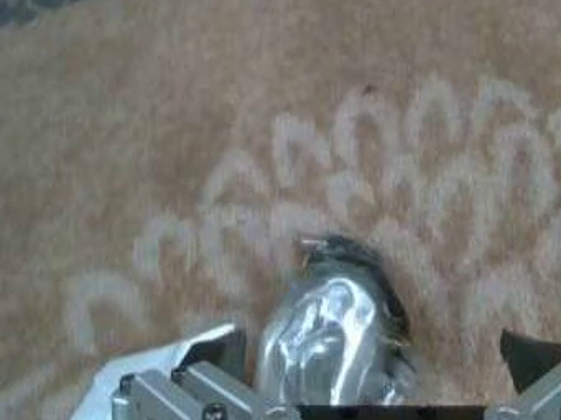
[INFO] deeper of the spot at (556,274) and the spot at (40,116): the spot at (40,116)
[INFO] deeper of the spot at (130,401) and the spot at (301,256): the spot at (301,256)
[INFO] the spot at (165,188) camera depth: 32 centimetres
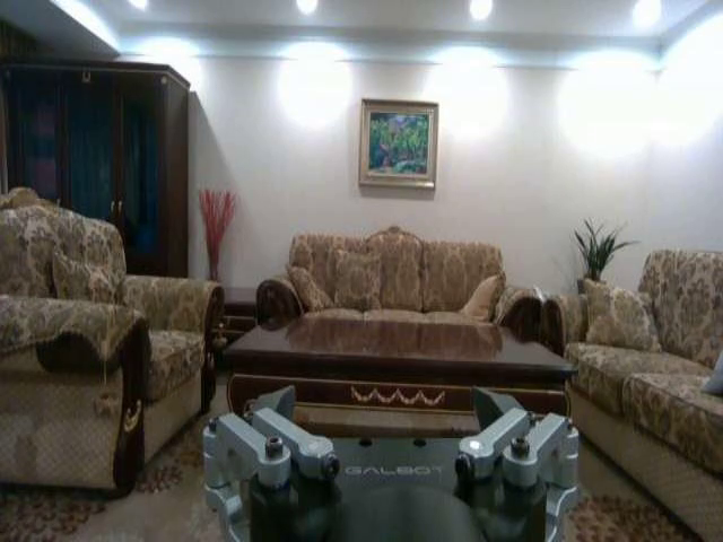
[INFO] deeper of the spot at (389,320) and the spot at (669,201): the spot at (669,201)
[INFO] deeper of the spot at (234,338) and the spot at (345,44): the spot at (345,44)
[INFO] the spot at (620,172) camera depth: 355 centimetres
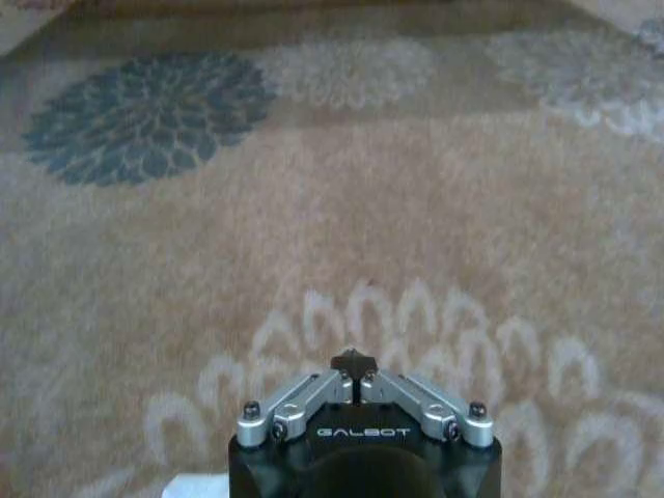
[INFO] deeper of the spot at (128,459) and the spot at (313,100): the spot at (313,100)
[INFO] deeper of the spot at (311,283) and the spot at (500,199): the spot at (500,199)
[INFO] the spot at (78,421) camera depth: 24 centimetres
